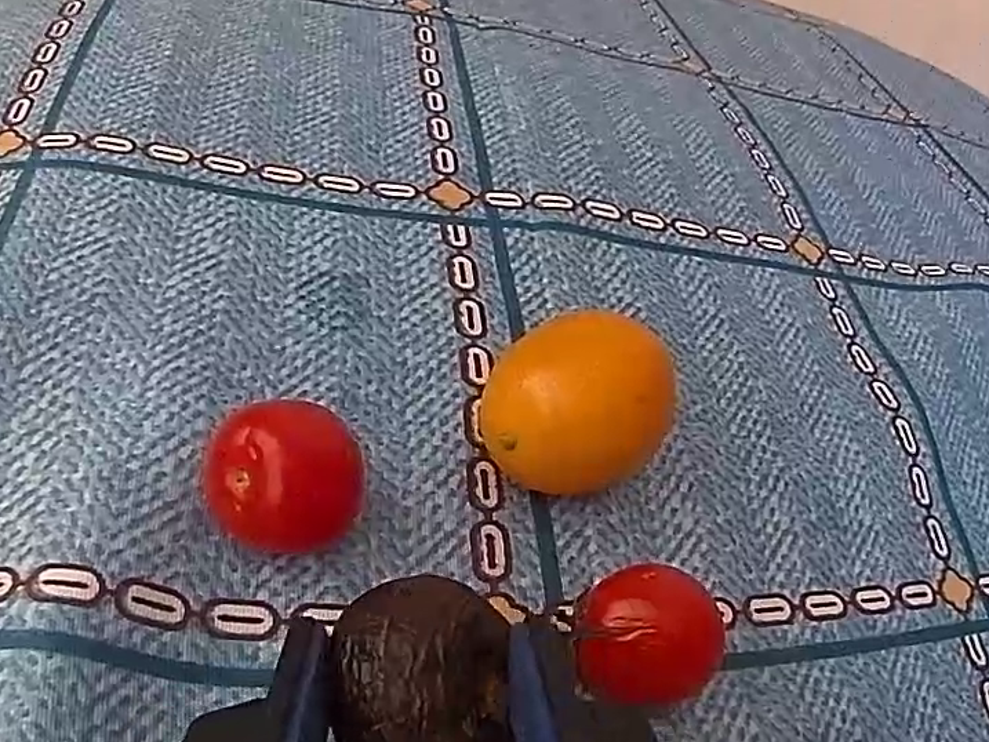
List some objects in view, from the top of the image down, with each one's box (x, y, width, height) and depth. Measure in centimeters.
red cherry tomato: [201, 400, 163, 153]; 14.2 cm
red cherry tomato: [575, 563, 149, 145]; 13.9 cm

